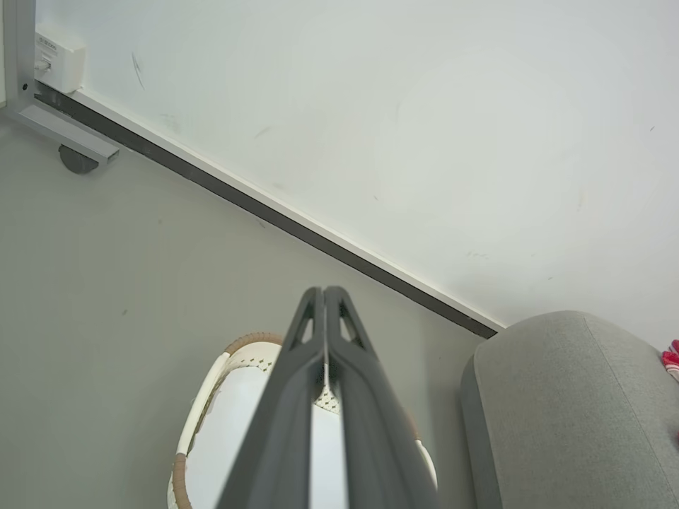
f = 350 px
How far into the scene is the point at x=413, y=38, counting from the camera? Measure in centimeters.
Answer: Along the camera's viewing axis, the point at x=413, y=38 is 59.4 cm out.
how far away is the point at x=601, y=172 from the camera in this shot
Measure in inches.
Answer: The distance between the lens and the point at x=601, y=172 is 27.6 in.
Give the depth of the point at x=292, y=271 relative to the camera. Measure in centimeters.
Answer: The point at x=292, y=271 has a depth from the camera of 77.2 cm.
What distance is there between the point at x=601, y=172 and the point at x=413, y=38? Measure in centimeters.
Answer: The segment joining the point at x=601, y=172 and the point at x=413, y=38 has a length of 45.2 cm.
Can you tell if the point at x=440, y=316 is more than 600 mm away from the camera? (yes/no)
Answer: Yes.
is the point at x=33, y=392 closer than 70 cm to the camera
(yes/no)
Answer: Yes.
